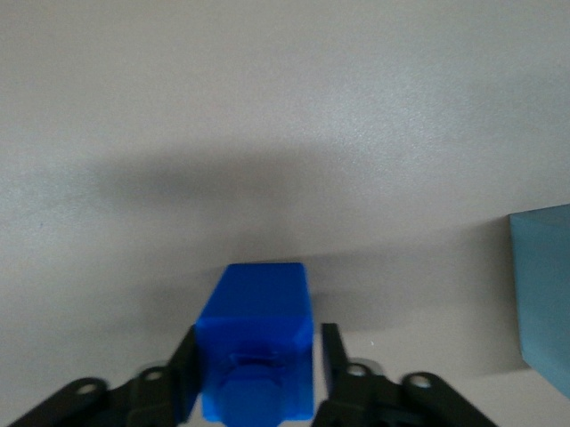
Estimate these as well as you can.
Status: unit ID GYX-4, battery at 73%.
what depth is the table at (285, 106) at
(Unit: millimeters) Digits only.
185
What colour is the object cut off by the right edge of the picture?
It is a muted light blue or teal.
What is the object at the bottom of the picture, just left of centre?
It is a bright blue, block-like object with a rounded part on its near side.
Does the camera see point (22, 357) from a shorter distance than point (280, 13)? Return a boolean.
False
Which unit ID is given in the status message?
GYX-4
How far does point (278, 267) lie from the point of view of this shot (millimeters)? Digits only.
191
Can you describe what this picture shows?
A bright blue block-like object sits between two black gripper fingers above a plain pale grey surface, with part of a teal box-shaped object at the right edge.
